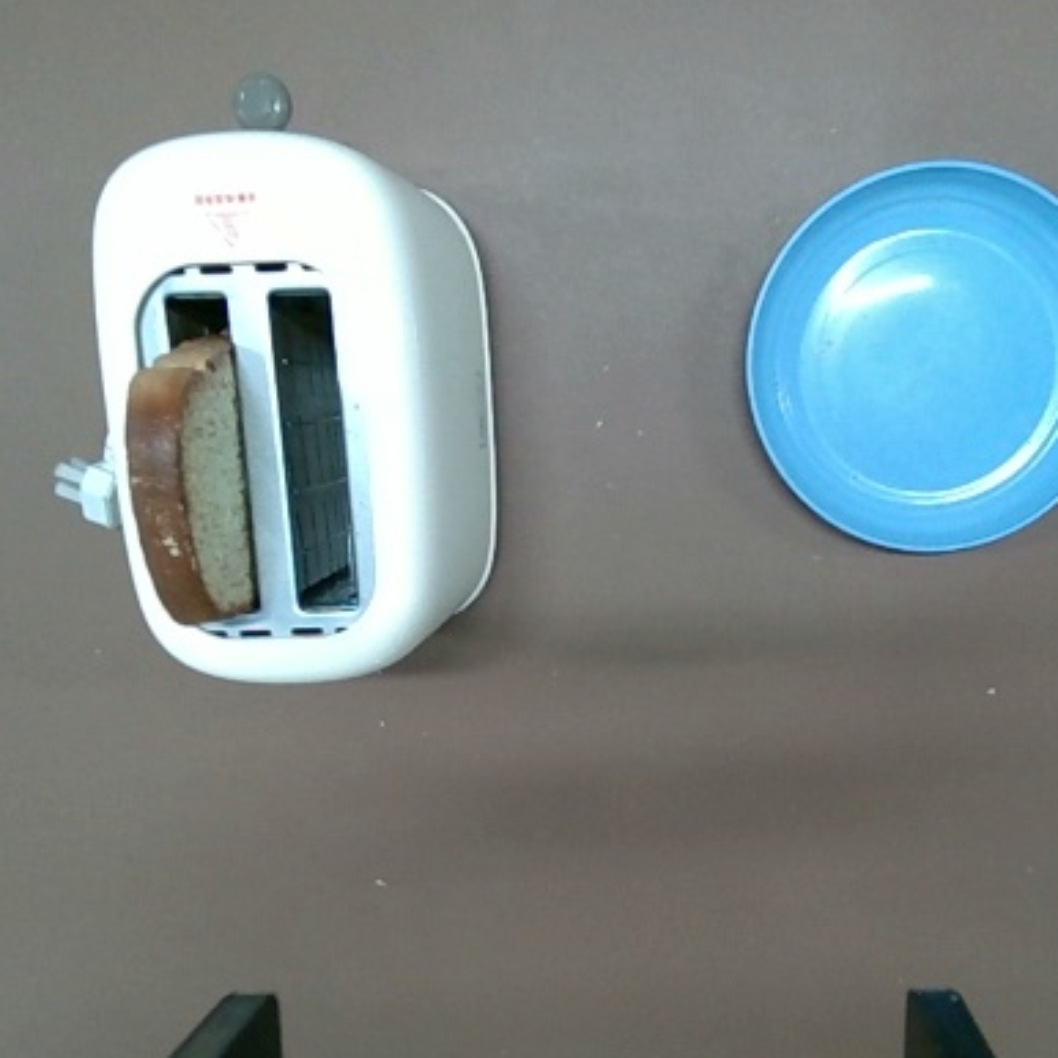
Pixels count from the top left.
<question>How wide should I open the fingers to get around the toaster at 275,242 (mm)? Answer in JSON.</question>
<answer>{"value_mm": 180}</answer>
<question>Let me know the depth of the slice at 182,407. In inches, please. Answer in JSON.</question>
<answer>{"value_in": 14.8}</answer>
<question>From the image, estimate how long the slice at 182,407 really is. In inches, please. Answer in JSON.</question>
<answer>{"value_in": 4.0}</answer>
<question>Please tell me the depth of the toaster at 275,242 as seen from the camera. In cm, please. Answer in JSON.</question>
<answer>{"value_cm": 40.6}</answer>
